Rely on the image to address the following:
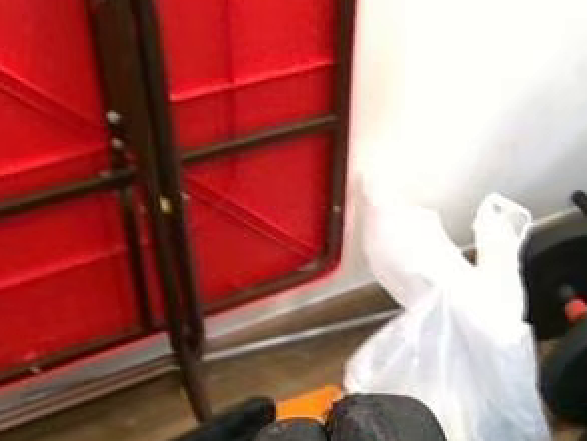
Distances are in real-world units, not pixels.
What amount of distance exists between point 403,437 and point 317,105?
2.739ft

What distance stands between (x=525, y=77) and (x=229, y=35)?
0.495m

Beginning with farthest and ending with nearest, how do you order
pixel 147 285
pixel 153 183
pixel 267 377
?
pixel 267 377 > pixel 147 285 > pixel 153 183

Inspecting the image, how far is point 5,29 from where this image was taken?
0.699 meters

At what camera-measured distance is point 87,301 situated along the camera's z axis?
893 millimetres

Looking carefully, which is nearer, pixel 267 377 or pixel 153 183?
pixel 153 183

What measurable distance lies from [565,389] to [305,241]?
37.8 centimetres

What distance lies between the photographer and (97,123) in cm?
78.6

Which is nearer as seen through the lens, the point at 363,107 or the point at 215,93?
the point at 215,93

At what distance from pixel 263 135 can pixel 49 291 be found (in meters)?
0.283

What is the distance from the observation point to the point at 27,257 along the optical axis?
0.827 m

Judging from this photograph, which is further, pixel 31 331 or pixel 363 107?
pixel 363 107

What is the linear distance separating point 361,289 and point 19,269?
536 mm

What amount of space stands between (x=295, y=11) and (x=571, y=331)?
51.3cm

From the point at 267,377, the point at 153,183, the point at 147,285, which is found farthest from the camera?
the point at 267,377

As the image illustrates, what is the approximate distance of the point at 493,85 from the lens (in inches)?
43.71

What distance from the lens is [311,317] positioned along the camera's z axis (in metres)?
1.186

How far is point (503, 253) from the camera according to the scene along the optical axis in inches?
38.25

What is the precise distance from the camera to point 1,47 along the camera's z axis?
0.706m

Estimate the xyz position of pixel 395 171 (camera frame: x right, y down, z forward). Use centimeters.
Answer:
(13.6, -6.4, 111.1)

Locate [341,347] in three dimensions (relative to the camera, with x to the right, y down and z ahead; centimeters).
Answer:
(6.9, 18.6, 117.9)

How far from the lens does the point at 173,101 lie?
0.817 m

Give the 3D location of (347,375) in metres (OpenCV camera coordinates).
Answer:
(0.067, 0.195, 1.012)
